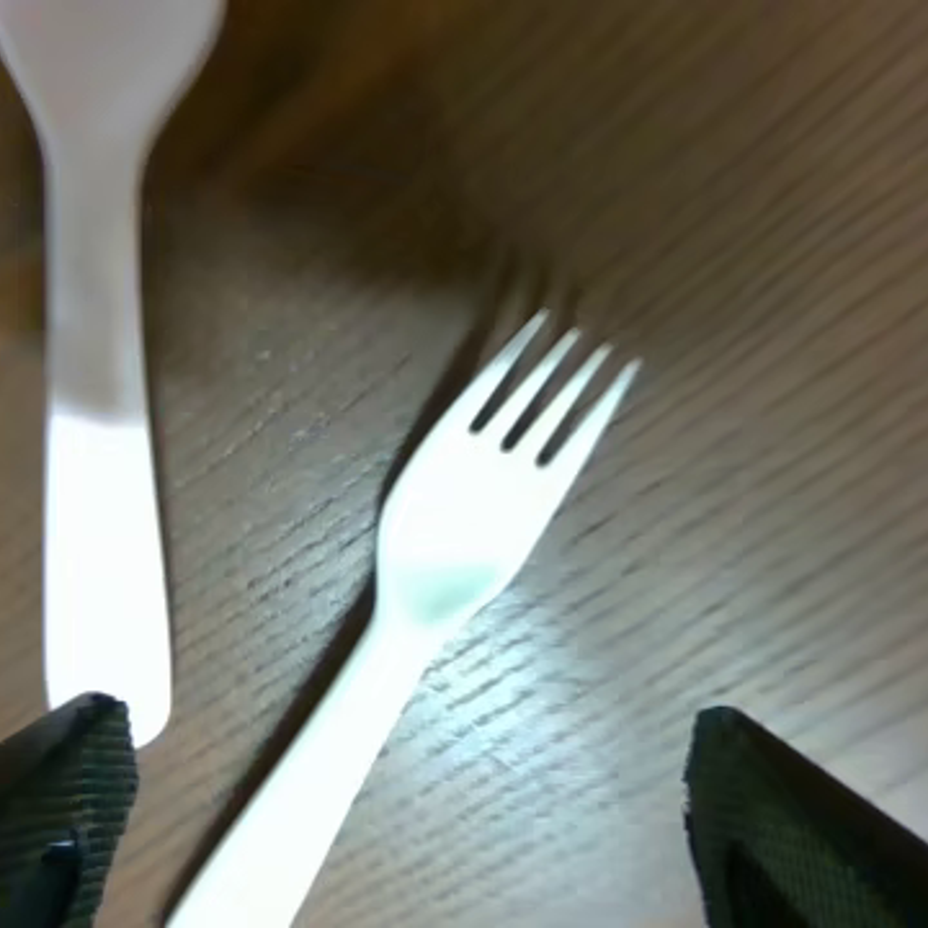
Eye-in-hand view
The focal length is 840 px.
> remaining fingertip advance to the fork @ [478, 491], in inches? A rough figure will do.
2
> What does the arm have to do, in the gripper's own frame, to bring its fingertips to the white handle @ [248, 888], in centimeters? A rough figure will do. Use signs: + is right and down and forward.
-3, 8, 5
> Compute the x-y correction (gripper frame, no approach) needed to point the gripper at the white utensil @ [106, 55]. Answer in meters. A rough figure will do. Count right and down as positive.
-0.04, -0.07
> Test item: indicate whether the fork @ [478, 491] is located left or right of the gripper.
right
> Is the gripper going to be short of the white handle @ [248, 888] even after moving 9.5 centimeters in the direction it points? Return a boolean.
False
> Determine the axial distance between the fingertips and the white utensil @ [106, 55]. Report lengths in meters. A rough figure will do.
0.06
